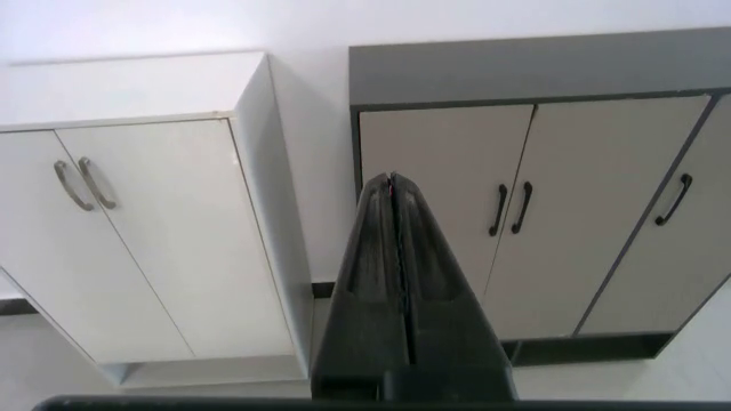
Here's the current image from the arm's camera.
depth of the spot at pixel (515, 346): 1150 mm
